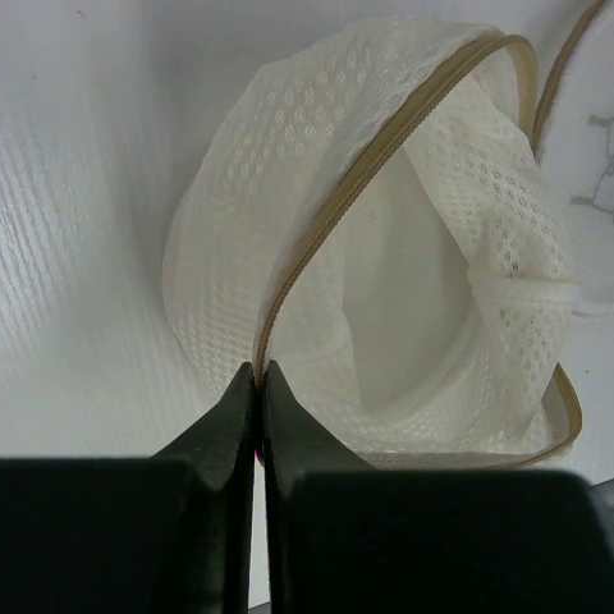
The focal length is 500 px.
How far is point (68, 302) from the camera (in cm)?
19.8
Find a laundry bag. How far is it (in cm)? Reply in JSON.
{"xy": [370, 236], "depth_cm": 22.6}
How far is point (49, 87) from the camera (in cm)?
17.3
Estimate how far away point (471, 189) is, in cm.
21.5
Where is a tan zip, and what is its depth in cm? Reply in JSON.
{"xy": [347, 188], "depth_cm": 14.0}
